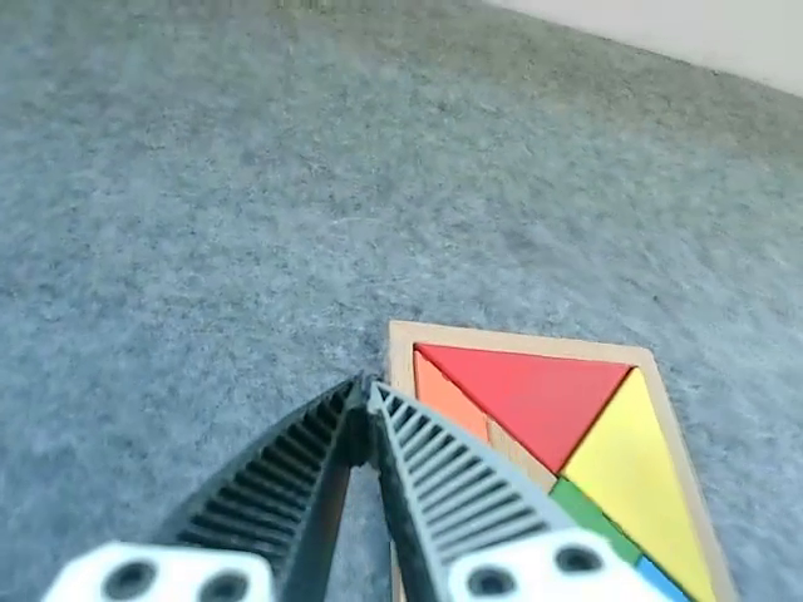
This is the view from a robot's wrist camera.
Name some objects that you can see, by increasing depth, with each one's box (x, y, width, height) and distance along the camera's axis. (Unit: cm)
- green block: [550, 478, 91, 88]; 19.8 cm
- orange block: [414, 352, 75, 91]; 20.6 cm
- yellow triangle block: [563, 369, 152, 233]; 21.3 cm
- red triangle block: [415, 344, 216, 131]; 21.8 cm

